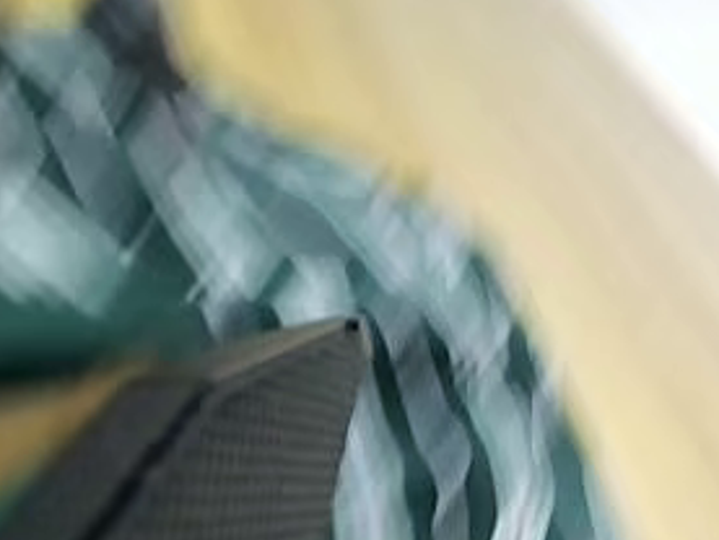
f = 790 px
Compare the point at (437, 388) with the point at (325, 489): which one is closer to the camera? the point at (325, 489)
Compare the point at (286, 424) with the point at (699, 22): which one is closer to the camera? the point at (286, 424)
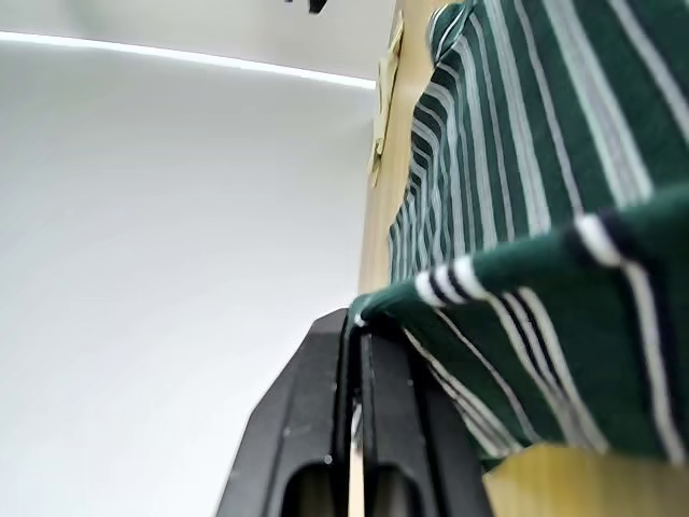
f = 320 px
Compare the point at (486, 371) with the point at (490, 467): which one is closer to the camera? the point at (486, 371)
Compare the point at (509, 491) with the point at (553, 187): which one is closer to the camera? the point at (553, 187)
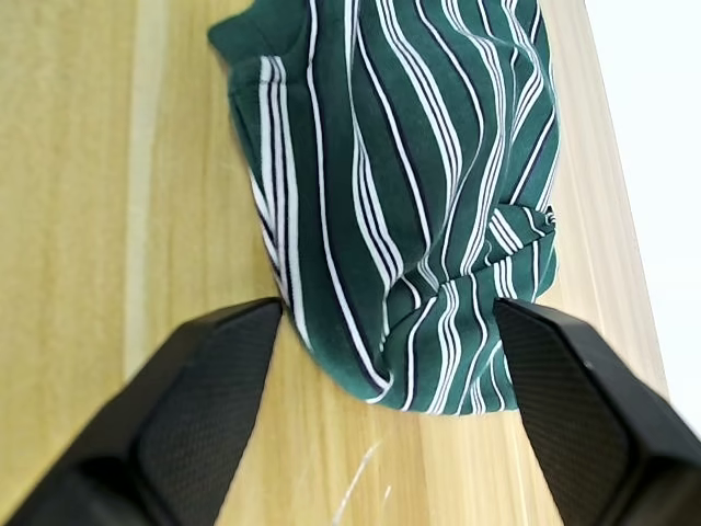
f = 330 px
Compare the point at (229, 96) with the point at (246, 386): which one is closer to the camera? the point at (246, 386)
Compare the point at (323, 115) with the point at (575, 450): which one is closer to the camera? the point at (575, 450)
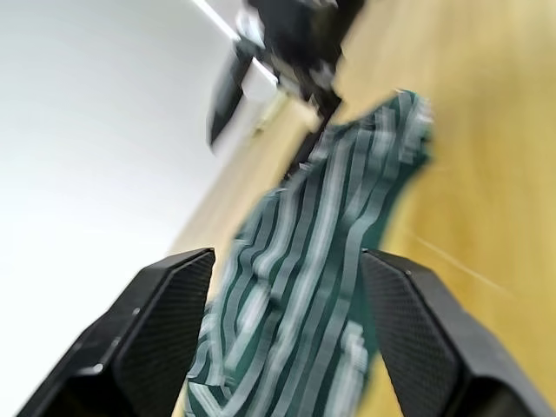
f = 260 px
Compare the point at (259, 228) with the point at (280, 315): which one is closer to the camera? the point at (280, 315)
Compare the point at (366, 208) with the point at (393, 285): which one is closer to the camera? the point at (393, 285)
